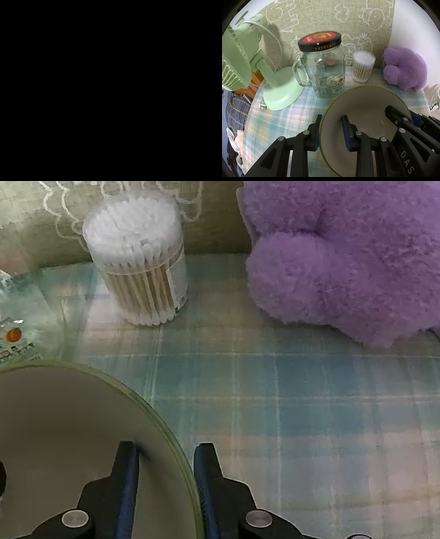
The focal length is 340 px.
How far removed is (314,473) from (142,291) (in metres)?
0.144

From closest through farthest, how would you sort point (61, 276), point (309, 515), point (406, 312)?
point (309, 515)
point (406, 312)
point (61, 276)

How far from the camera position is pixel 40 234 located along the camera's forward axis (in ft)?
0.805

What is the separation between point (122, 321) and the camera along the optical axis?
0.759 ft

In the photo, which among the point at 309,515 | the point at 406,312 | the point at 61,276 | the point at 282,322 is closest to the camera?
the point at 309,515

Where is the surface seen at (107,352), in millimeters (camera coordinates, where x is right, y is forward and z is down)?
(-75, 218, -5)

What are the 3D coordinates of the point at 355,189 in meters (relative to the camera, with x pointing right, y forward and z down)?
(0.080, 0.166, -0.095)

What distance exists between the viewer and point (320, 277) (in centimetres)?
18.6

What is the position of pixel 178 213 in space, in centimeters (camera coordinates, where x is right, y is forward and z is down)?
(-2.2, 18.3, -8.4)

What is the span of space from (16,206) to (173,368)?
7.30 inches

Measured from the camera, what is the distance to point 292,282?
0.191 m

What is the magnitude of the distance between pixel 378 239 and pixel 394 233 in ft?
0.035

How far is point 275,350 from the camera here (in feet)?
0.707

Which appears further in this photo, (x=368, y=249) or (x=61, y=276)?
(x=61, y=276)

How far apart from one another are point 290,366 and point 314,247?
7.3 cm

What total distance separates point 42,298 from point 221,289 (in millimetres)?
124

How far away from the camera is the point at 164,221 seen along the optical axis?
17.9cm

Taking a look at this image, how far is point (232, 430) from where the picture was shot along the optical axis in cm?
18.9

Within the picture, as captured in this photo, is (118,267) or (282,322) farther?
(282,322)

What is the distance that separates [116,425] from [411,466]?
167 mm

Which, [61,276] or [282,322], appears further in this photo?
[61,276]

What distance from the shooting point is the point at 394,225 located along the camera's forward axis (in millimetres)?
162

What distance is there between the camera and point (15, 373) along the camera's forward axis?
0.117m
